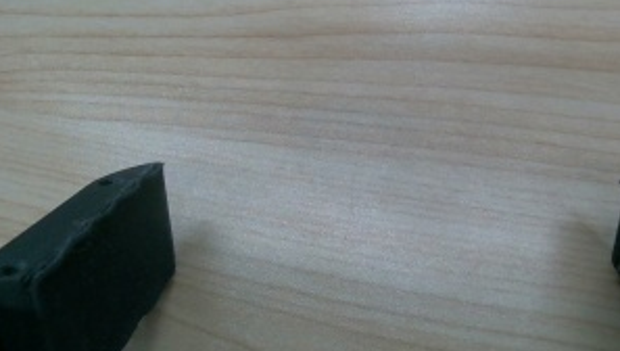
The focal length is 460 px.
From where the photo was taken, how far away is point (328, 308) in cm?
9.4

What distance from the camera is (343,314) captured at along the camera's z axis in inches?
3.69

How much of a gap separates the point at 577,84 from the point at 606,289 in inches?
2.03

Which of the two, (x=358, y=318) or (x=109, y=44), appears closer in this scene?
(x=358, y=318)

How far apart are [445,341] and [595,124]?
65 millimetres

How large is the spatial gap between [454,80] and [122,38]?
9.1 centimetres

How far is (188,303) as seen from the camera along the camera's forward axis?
3.85 inches

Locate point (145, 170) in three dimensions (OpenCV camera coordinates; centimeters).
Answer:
(-2.8, -0.1, 8.0)

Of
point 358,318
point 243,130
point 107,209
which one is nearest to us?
point 107,209

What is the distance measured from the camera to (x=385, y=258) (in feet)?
0.319

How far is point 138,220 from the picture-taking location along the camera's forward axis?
7.6 centimetres

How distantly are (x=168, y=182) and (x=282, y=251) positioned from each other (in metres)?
0.032

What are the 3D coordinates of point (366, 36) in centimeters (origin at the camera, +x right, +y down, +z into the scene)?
(1.6, -3.8, 12.2)

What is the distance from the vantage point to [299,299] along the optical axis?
9.6 centimetres

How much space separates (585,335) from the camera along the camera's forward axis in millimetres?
87

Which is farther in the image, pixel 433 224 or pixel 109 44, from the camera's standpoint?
pixel 109 44

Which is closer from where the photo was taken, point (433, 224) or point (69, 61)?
point (433, 224)

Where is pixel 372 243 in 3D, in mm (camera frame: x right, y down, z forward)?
(14, 15, 99)

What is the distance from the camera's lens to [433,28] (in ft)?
0.397

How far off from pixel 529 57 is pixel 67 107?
0.396 feet

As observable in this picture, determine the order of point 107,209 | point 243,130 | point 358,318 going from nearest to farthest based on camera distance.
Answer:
1. point 107,209
2. point 358,318
3. point 243,130

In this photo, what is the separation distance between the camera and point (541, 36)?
0.116 meters

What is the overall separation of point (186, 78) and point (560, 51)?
3.93 inches
